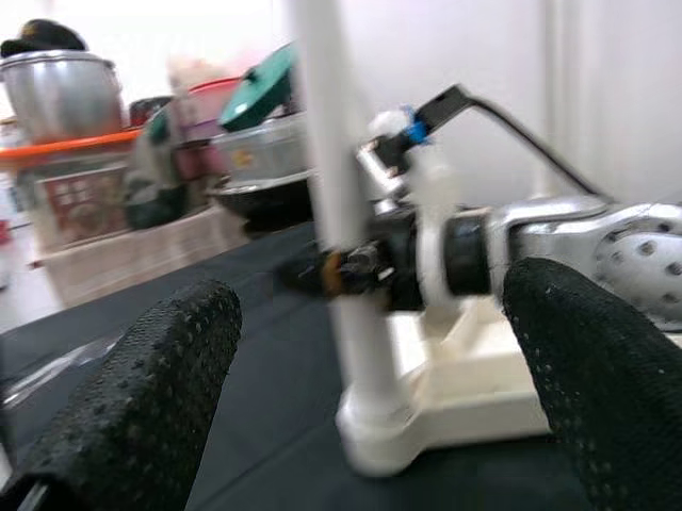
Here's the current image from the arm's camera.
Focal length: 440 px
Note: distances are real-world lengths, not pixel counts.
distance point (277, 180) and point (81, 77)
Best guess: 60.3cm.
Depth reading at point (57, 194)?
109.1cm.
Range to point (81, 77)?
I'd estimate 112.2cm.
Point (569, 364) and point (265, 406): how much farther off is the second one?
Estimated 31.6cm.
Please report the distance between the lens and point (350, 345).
28.6cm.
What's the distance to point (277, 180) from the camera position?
The depth is 104.2cm.
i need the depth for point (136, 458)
Its depth is about 6.1cm.
